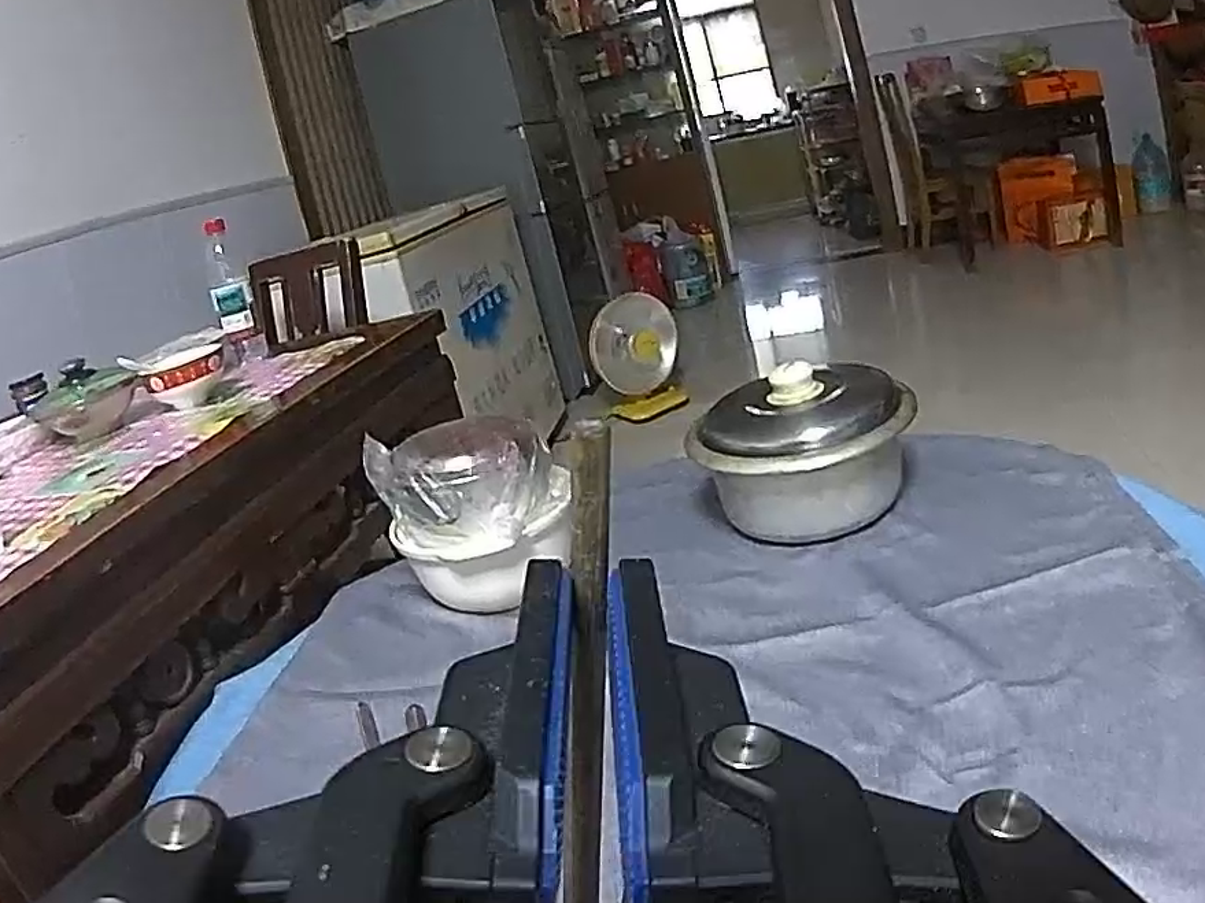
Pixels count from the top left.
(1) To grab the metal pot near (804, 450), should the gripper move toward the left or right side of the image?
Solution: Right.
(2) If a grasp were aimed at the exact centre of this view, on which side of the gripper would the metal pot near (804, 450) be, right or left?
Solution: Right.
